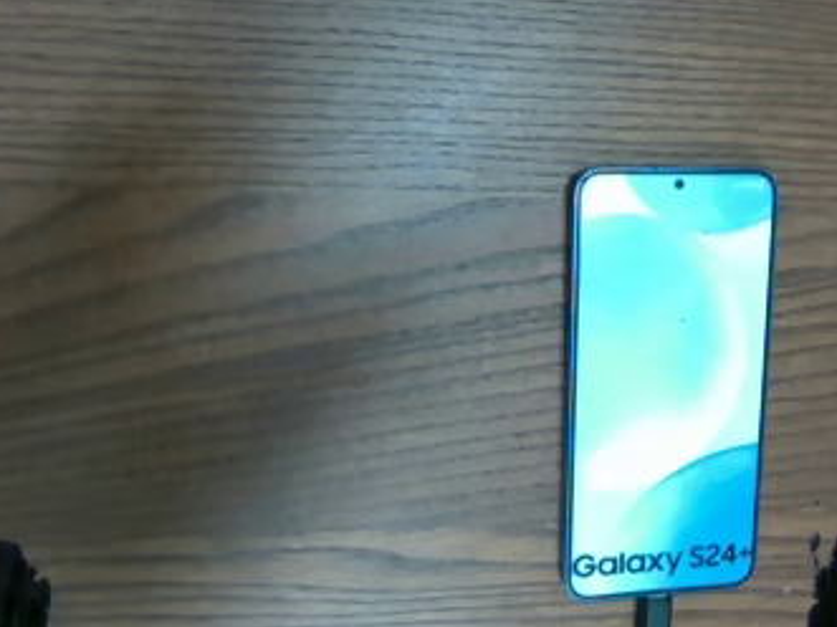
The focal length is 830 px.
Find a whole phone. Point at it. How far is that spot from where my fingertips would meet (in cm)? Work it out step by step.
Where the fingertips would meet: at (428, 590), depth ≈ 9.5 cm
Whole phone: at (668, 383), depth ≈ 29.6 cm
Forward = object depth − fingertip depth = 29.6 − 9.5 = 20.1 cm
Right of the fingertips ≈ 8.4 cm
Down from the fingertips ≈ -0.4 cm
Distance = √(forward² + right² + down²) = √(20.1² + 8.4² + (-0.4)²) = 21.8 cm
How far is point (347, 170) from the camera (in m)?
0.274
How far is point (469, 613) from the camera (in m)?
0.305
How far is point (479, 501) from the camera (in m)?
0.299
